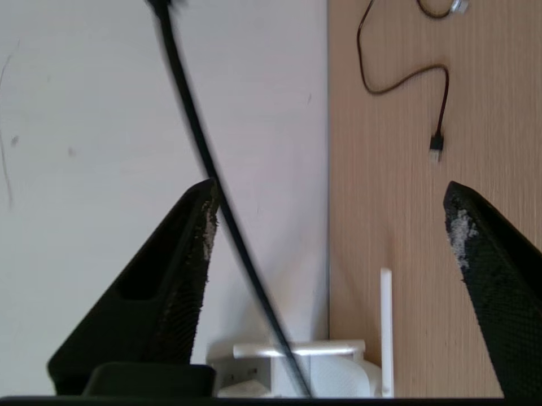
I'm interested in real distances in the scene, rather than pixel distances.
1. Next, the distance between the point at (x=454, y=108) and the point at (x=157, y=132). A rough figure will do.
33 centimeters
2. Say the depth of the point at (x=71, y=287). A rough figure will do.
41 centimeters
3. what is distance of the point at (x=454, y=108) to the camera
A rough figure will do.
36 centimeters
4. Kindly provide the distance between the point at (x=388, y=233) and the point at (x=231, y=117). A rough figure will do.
25 centimeters
